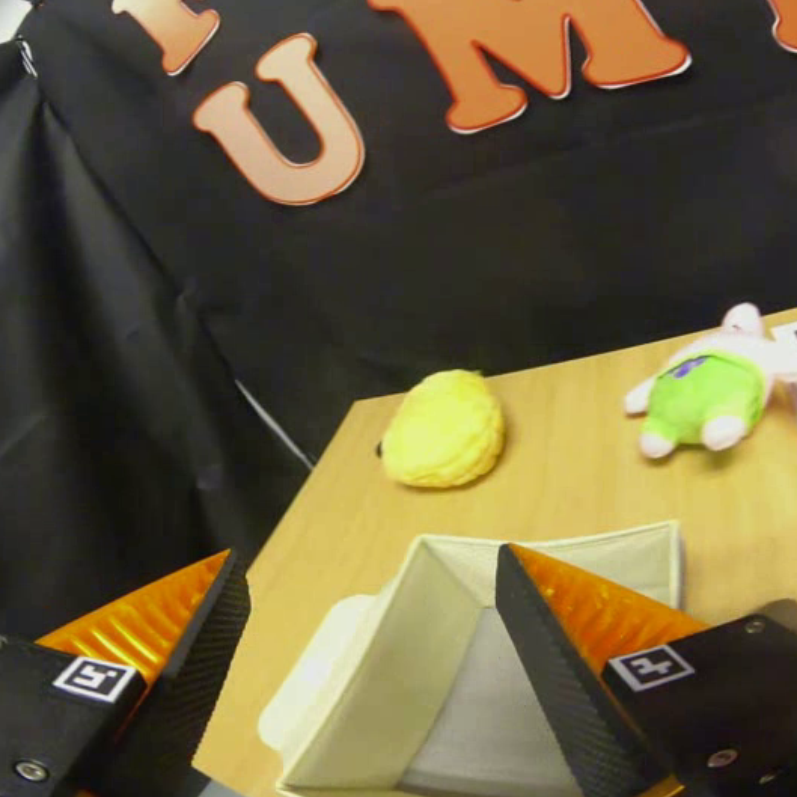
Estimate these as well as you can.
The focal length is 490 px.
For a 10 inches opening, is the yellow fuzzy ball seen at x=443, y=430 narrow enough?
Yep

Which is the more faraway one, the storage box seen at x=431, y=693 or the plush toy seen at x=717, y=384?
plush toy

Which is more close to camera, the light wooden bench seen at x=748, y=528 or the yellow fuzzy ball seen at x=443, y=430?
light wooden bench

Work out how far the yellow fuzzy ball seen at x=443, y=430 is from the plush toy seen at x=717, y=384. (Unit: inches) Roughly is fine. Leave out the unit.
12

